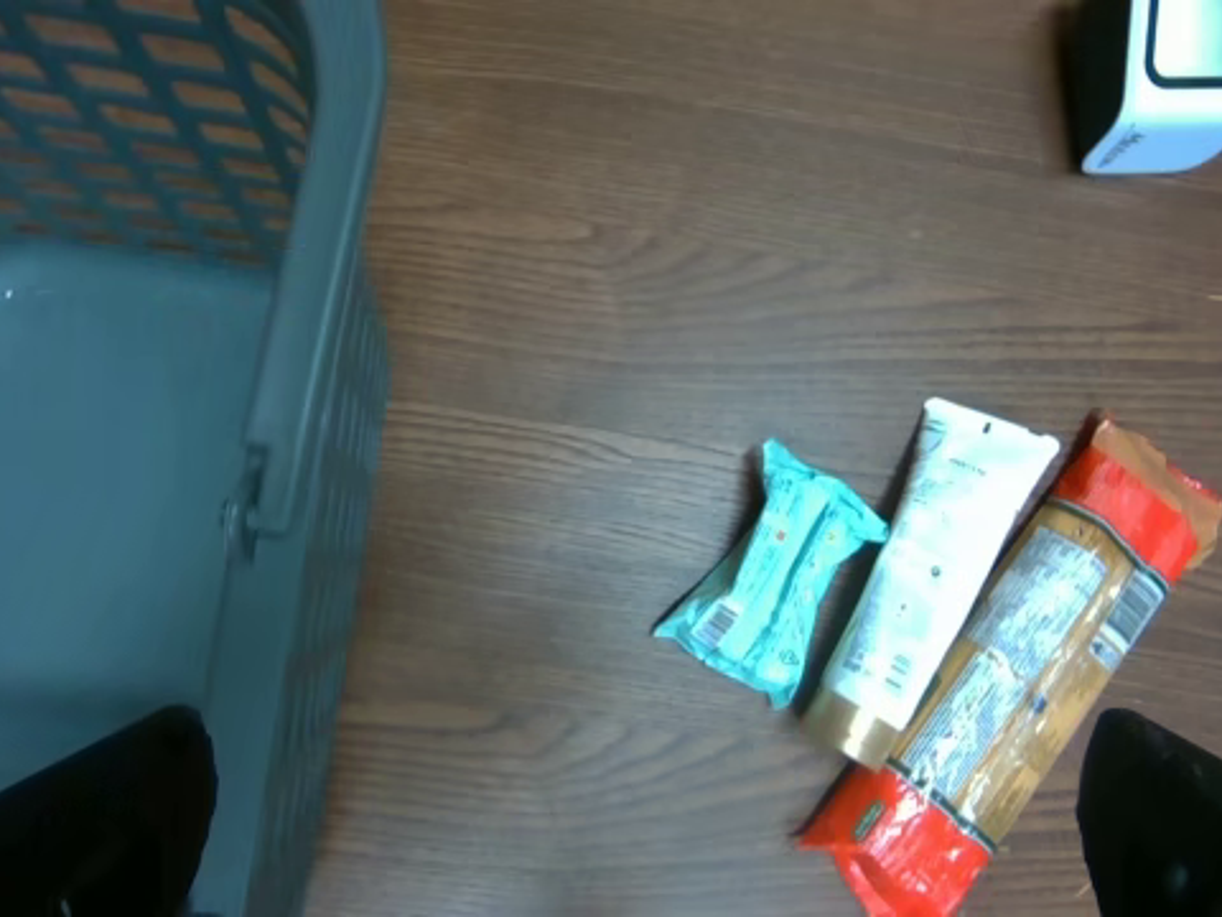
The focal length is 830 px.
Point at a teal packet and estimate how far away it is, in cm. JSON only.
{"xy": [742, 622], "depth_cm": 43.8}
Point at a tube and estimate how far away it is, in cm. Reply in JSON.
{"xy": [983, 457], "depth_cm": 46.6}
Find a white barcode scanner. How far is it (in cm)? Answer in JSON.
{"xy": [1172, 54], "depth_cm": 46.4}
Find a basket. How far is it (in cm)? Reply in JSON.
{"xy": [103, 365], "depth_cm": 43.8}
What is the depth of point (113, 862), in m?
0.080
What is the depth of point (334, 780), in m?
0.437
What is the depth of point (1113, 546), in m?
0.463
